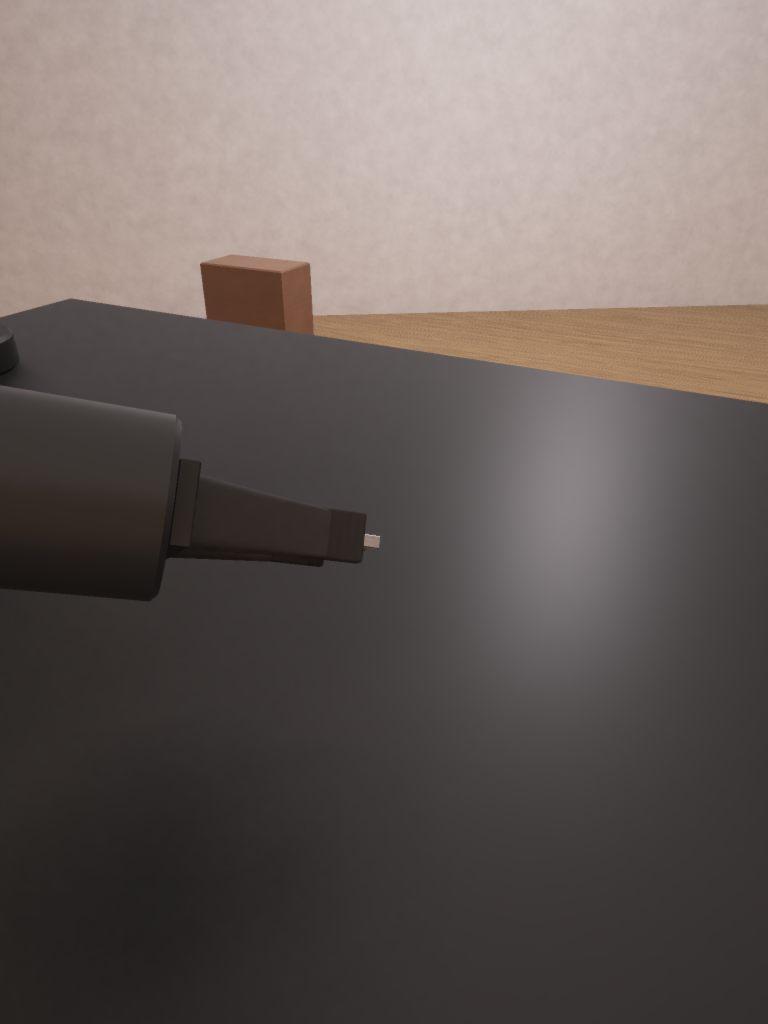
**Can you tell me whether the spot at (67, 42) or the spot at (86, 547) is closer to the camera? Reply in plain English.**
Pretty sure it's the spot at (86, 547).

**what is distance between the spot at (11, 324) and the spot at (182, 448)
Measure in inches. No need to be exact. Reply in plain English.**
Best guess: 18 inches.

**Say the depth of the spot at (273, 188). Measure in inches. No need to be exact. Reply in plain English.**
The camera is 125 inches from the spot at (273, 188).

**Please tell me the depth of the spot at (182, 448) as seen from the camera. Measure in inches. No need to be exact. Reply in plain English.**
Roughly 23 inches.

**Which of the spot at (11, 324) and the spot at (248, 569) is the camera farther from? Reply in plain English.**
The spot at (11, 324) is further away.

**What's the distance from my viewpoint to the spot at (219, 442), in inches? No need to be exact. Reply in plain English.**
Around 23 inches.

